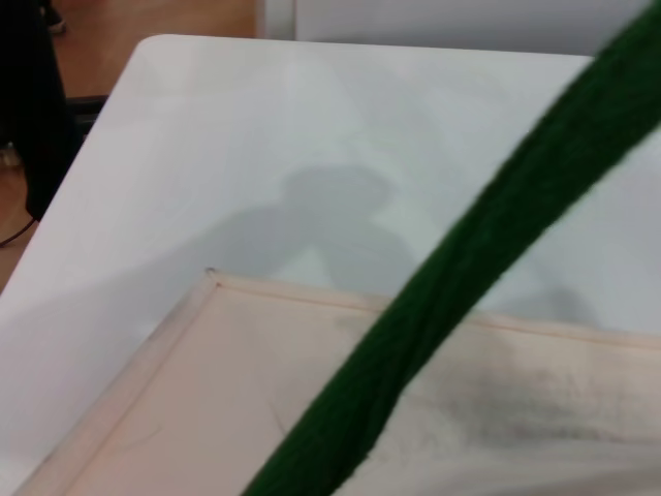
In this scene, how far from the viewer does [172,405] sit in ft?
1.079

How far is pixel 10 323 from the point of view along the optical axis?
0.367m

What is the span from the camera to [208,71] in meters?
0.553

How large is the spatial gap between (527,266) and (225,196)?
20.9 cm

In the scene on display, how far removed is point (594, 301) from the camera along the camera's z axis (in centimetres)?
37.8

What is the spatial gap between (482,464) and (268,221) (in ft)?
0.683

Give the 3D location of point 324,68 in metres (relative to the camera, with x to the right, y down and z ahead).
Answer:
(-0.011, -0.160, 0.556)

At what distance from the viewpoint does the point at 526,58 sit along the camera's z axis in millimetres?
566

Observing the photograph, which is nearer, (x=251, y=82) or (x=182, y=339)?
(x=182, y=339)

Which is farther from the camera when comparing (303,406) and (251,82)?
(251,82)

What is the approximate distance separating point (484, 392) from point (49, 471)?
219 millimetres

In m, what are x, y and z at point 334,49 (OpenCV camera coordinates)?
(-0.003, -0.185, 0.579)

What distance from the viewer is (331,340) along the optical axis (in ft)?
1.170

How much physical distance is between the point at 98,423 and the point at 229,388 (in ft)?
0.218

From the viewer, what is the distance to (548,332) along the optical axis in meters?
0.360

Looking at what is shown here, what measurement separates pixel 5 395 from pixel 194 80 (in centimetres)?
31.0

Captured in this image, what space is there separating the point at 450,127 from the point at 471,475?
0.286 metres

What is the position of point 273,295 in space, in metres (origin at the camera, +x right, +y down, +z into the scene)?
(-0.039, 0.028, 0.378)

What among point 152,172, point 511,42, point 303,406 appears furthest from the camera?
point 511,42

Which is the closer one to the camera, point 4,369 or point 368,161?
point 4,369

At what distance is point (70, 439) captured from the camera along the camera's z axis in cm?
30.9

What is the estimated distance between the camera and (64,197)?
444 mm

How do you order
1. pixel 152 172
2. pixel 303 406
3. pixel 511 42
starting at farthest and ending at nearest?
pixel 511 42, pixel 152 172, pixel 303 406
